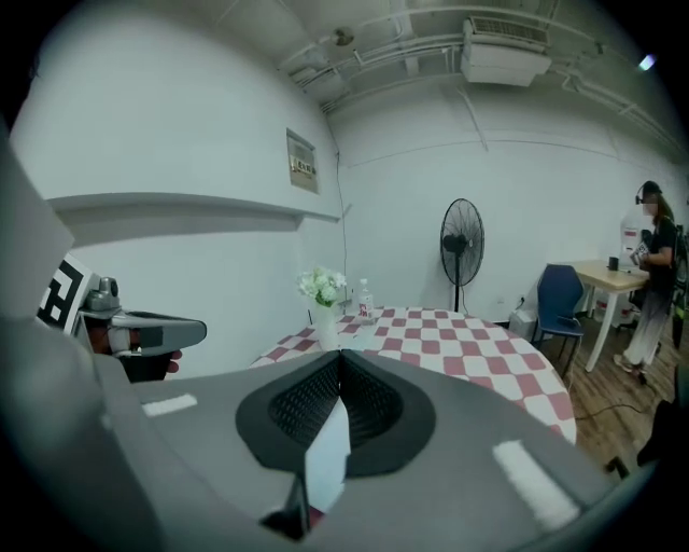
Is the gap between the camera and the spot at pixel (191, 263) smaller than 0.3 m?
no
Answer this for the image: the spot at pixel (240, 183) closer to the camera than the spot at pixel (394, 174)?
yes
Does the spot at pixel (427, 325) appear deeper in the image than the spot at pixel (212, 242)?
no
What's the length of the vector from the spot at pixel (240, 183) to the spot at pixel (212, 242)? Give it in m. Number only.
0.372
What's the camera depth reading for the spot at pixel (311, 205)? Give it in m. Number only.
1.427
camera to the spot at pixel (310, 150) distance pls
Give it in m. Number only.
1.490
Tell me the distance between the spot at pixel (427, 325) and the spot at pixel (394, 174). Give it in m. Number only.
1.704
